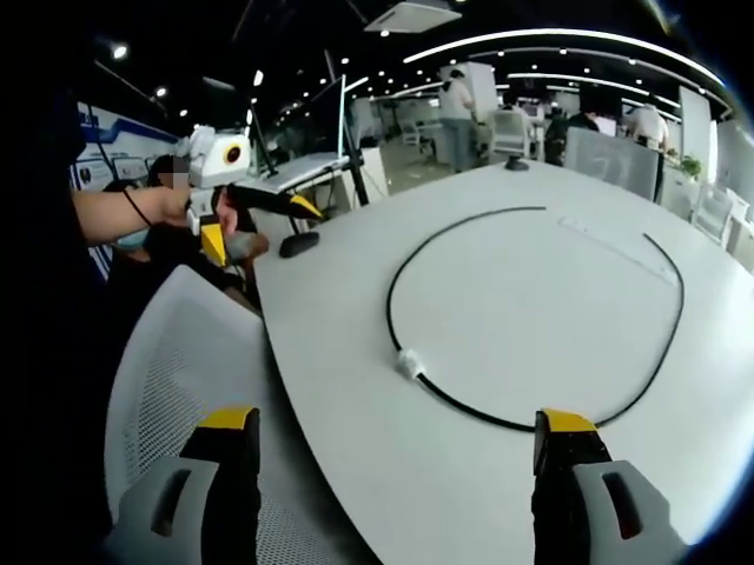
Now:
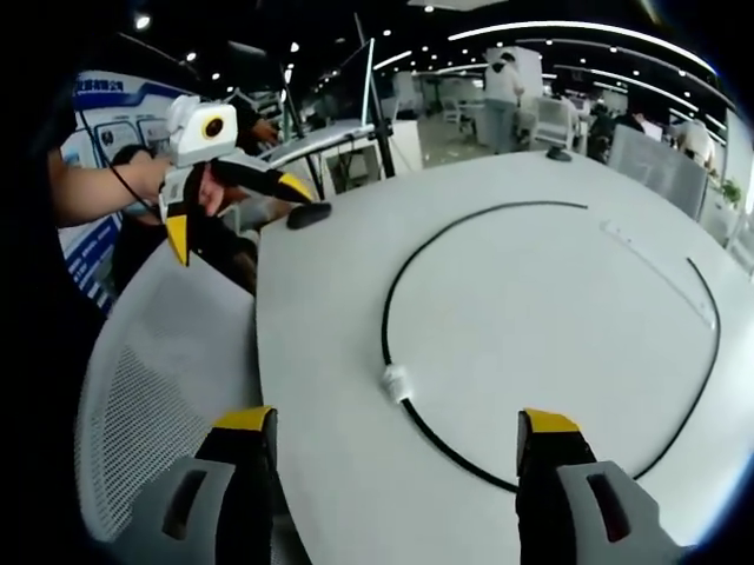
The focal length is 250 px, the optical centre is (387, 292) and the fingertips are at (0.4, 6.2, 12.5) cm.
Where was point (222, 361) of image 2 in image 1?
[243, 374]
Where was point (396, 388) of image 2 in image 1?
[411, 367]
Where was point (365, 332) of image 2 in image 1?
[373, 329]
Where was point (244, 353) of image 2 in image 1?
[262, 366]
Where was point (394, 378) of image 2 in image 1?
[407, 359]
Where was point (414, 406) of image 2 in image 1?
[428, 379]
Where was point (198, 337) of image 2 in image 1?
[218, 354]
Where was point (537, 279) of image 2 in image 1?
[510, 271]
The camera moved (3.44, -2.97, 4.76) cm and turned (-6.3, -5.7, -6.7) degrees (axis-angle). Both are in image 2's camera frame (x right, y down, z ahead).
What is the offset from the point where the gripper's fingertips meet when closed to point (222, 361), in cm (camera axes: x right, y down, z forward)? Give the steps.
In image 1: (243, 374)
Lens distortion: too large to triangulate
Depth: about 23.9 cm
Right of the camera: about -19.6 cm
Down from the camera: about 8.2 cm
From the fingertips = (right, down, depth) - fingertips = (-19.6, 8.2, 23.9) - (0.4, 6.2, 12.5) = (-20.0, 2.0, 11.4) cm
Between the fingers? no
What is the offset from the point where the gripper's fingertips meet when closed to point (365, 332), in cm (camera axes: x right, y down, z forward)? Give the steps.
In image 1: (373, 329)
Lens distortion: small
With the camera's turn undone = (373, 329) rotated by (6.3, 5.7, 6.7) degrees = (395, 301)
Disparity in y = 301 - 332 = -31 px
Pixels from centre = 301 - 292 = 9 px
Depth = (focal length * move down - pixels from centre * move ahead) / disparity = (250 * (-2.97) - 9 * 4.76) / (-31) = (-742.5 - 42.84) / (-31) = -785.34 / (-31) = 25.3 cm
Right of the camera = (x - centre x) * depth / focal length = (365 - 387) * 25.3 / 250 = -2.2 cm
Down from the camera = (y - centre y) * depth / focal length = (332 - 292) * 25.3 / 250 = 4.0 cm
From the fingertips = (right, down, depth) - fingertips = (-2.2, 4.0, 25.3) - (0.4, 6.2, 12.5) = (-2.6, -2.2, 12.8) cm
Between the fingers? no
